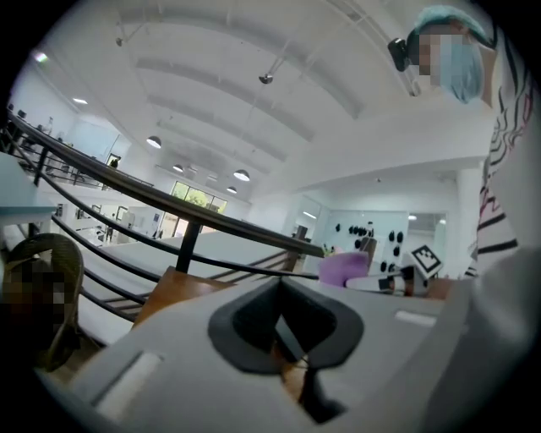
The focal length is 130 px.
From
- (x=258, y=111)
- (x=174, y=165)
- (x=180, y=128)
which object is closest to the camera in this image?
(x=258, y=111)

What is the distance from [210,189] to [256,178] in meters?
2.448

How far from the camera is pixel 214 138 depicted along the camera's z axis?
13.870ft

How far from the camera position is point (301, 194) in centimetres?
414.5

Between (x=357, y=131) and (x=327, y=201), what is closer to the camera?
(x=357, y=131)

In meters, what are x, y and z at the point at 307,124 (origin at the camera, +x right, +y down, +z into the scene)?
(0.903, -2.648, 3.192)

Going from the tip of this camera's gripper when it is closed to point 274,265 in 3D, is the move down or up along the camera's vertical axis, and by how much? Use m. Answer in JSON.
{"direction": "down", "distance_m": 0.898}

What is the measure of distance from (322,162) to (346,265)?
323.4 cm

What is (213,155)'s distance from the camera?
4.922 metres

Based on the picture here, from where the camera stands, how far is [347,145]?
2409mm

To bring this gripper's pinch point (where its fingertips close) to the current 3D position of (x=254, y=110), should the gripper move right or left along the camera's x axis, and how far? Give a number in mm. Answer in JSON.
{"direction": "left", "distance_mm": 608}

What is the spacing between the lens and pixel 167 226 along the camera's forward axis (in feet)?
16.098

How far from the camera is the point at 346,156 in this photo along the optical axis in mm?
2369

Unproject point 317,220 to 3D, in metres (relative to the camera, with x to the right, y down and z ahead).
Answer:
(1.537, 0.165, 4.617)

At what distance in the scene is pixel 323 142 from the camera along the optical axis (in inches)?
123.95

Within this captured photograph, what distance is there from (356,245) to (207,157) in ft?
22.460

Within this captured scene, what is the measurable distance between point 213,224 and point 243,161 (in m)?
5.202

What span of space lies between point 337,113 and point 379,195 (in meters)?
2.765

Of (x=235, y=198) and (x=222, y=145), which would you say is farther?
(x=235, y=198)

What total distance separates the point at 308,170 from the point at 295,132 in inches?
51.08

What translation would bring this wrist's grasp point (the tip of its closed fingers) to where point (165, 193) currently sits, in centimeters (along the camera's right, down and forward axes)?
(-54.1, -16.3, 38.7)

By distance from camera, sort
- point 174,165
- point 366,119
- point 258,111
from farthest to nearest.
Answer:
point 174,165 → point 258,111 → point 366,119

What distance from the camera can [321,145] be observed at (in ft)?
10.413

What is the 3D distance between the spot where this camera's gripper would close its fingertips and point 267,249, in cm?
237.6

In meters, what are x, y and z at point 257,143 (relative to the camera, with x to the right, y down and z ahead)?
(-0.679, -2.644, 4.256)

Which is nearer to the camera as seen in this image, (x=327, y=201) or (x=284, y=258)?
(x=284, y=258)

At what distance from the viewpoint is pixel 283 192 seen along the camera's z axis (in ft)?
13.823
